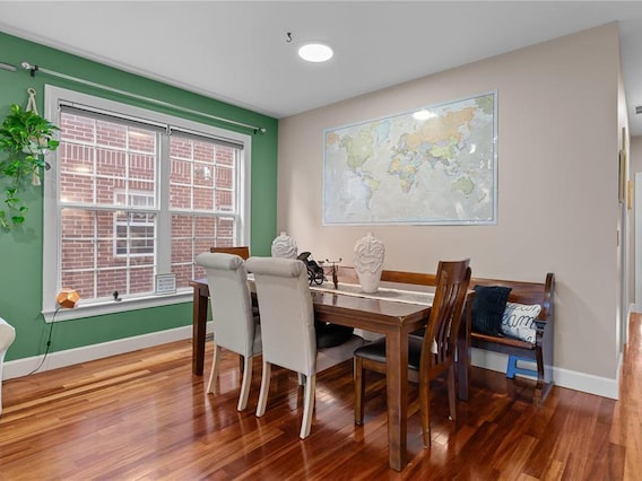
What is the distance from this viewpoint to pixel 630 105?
4.00 m

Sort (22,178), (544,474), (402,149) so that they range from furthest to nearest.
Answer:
(402,149)
(22,178)
(544,474)

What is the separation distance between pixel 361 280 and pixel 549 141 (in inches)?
70.7

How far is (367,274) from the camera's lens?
253 cm

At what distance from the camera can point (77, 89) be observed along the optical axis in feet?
10.6

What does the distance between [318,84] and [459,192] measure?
1745 millimetres

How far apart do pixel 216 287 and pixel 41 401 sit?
1.36m

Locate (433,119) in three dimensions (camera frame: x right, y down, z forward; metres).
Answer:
(1.04, -1.12, 3.43)

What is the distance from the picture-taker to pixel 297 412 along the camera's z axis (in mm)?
2370

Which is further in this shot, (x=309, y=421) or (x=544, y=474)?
(x=309, y=421)

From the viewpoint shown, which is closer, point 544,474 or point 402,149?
point 544,474

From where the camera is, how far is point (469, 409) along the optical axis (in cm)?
239

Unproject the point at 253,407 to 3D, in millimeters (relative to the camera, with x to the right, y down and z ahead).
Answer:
(-429, 1073, 2450)

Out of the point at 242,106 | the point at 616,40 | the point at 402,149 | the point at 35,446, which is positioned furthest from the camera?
the point at 242,106

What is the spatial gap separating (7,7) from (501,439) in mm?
4082

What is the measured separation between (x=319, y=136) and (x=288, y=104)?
1.62 ft

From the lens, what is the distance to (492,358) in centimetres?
309

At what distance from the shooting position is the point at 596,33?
258cm

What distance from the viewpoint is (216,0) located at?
243 centimetres

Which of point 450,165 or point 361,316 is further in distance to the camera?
point 450,165

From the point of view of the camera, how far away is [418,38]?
2816 millimetres

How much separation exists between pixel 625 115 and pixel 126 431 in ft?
16.3

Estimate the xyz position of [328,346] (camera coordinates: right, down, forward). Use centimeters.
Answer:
(5, 62, 223)
